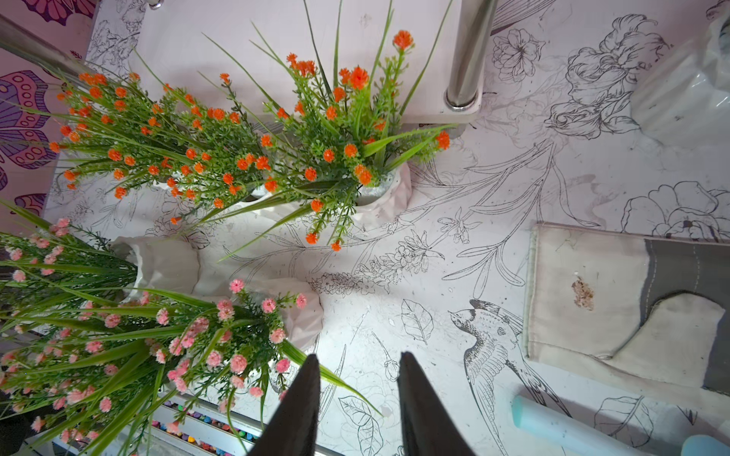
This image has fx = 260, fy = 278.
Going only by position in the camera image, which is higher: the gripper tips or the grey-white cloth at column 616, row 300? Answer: the grey-white cloth at column 616, row 300
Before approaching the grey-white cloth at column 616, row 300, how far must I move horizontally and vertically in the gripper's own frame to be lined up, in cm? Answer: 24.3 right / 8.1 down
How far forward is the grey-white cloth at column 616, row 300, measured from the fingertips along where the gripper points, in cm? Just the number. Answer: 12.6
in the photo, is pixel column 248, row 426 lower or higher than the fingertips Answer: lower
